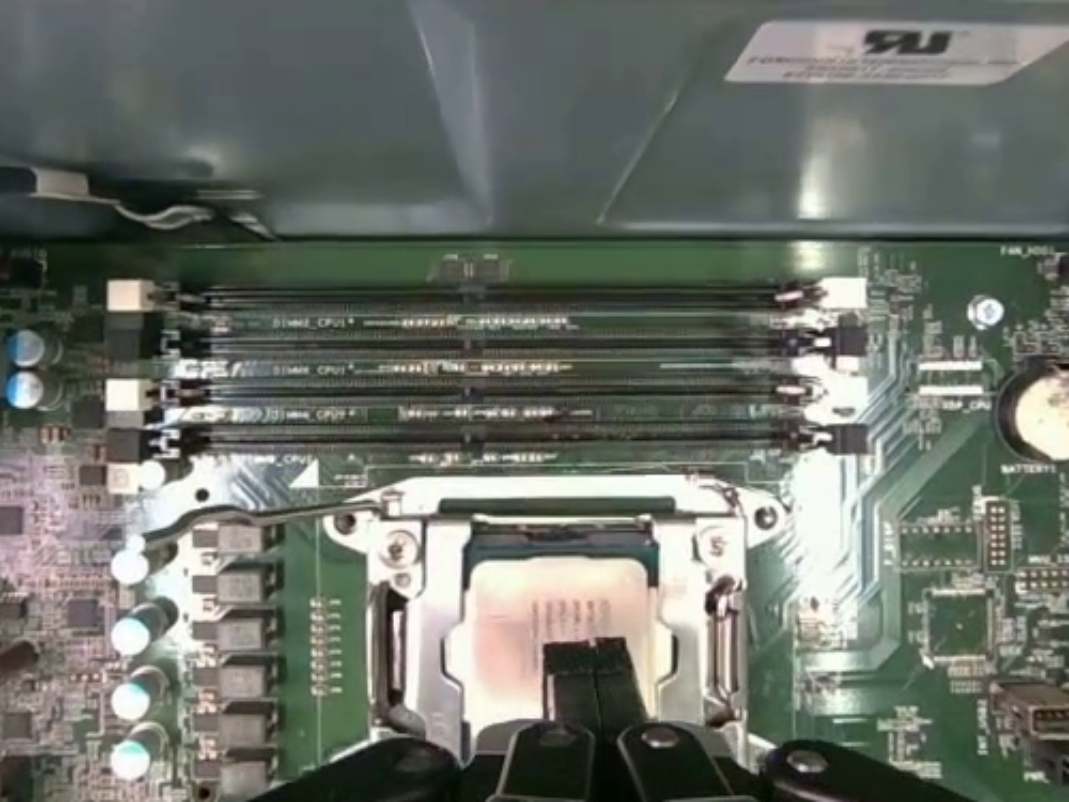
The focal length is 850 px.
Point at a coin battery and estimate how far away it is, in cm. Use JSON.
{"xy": [1050, 405], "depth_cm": 19.0}
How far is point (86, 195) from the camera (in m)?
0.150
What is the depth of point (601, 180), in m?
0.141
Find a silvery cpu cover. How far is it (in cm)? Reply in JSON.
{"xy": [411, 614], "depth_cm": 18.3}
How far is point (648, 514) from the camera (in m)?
0.187
